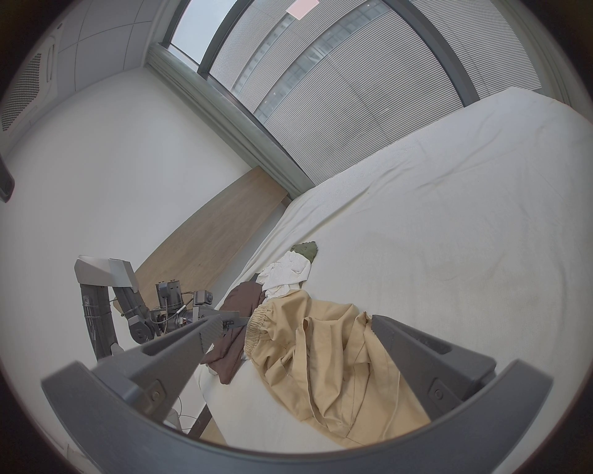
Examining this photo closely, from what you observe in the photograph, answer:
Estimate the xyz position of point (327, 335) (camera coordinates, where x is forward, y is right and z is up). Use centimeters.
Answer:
(23.4, 5.2, -16.0)

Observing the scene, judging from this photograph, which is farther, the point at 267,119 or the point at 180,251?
the point at 267,119

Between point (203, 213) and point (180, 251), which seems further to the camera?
point (203, 213)

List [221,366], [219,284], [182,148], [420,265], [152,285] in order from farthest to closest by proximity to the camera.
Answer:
[182,148] → [219,284] → [152,285] → [221,366] → [420,265]

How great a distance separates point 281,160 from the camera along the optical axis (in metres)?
1.239

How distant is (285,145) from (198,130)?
822mm

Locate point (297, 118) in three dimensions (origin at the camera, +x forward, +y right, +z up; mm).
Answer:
(1103, 15, 960)

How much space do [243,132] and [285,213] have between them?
2.503 ft

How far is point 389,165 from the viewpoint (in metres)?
0.613

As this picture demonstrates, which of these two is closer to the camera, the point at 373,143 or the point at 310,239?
the point at 310,239

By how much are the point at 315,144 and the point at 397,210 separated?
1080mm

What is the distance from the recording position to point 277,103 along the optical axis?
106.9cm

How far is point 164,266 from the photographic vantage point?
2.420 ft

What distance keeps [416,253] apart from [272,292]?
1.304 feet

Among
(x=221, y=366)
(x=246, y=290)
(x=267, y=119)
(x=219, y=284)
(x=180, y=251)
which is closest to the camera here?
(x=221, y=366)

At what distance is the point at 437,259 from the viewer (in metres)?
0.223

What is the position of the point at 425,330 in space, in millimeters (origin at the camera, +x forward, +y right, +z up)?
(168, 184, -131)

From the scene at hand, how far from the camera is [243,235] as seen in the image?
110.2 cm

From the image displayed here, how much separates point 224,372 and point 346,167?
1443 millimetres

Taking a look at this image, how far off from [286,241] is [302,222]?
14.0 cm

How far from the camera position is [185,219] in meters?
0.936

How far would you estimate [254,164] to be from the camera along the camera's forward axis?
1.395 m

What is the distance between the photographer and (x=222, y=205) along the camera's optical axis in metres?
1.069
